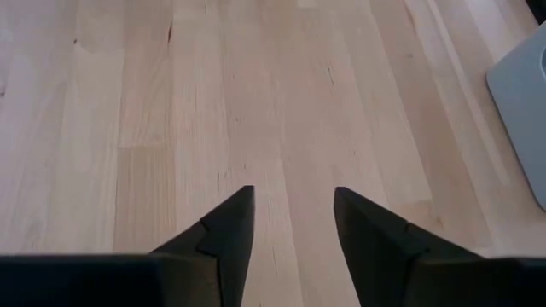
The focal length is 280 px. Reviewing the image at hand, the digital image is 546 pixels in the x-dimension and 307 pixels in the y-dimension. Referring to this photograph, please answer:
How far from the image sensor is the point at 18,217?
0.208m

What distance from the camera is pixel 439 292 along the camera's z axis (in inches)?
2.01

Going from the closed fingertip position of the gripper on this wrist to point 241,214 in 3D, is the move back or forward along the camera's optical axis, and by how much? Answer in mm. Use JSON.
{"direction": "back", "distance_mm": 31}

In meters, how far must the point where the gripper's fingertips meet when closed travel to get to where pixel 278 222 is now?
0.131

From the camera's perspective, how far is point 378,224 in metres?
0.074

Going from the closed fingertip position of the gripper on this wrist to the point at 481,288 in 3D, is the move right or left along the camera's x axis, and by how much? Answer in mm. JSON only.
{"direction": "right", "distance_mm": 22}

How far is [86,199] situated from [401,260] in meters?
0.236

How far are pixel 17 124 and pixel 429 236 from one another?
0.305 metres

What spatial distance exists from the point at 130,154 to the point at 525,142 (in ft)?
1.258

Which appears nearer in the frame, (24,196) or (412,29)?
(24,196)

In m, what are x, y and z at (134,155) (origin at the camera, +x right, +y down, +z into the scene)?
(-0.118, 0.003, 0.236)

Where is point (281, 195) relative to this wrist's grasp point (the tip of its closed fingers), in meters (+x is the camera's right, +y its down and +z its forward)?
(-0.003, 0.019, 0.133)

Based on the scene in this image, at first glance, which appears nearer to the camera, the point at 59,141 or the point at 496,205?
the point at 59,141

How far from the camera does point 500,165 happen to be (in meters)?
0.286

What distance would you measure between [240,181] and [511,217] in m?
0.264

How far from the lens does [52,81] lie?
249 mm

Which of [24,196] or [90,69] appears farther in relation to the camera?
[90,69]

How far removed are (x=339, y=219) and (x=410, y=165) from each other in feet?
0.669

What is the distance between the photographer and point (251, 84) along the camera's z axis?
0.910ft

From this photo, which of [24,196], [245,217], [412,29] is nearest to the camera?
[245,217]

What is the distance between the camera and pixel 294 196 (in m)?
0.244

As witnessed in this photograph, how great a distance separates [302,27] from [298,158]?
0.157 m

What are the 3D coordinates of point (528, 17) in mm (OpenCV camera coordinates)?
(349, -183, 375)

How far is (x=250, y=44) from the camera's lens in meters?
0.295

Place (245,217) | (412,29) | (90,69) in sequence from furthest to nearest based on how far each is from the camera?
(412,29) > (90,69) > (245,217)

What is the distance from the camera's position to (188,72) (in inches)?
10.70

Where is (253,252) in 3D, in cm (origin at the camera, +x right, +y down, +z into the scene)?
(-1.5, 8.1, 22.3)
